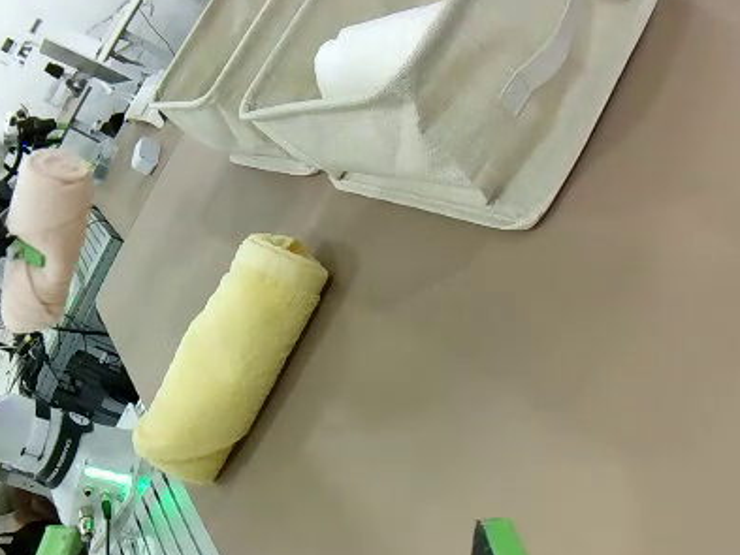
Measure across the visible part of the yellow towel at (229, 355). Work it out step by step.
Real span ≈ 8.7 cm
Edge pixels: (185, 331), (276, 382)
Span in the image = √((276 - 185)² + (382 - 331)²) = 104 px
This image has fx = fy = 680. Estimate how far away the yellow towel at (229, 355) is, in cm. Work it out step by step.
Distance = focal length × real span / span in the image = 680 × 8.7 / 104 = 56.9 cm
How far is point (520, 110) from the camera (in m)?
0.367
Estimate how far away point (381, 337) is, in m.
0.485
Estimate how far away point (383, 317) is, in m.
0.492
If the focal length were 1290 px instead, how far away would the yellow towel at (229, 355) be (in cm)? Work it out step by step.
Distance = focal length × real span / span in the image = 1290 × 8.7 / 104 = 107.9 cm
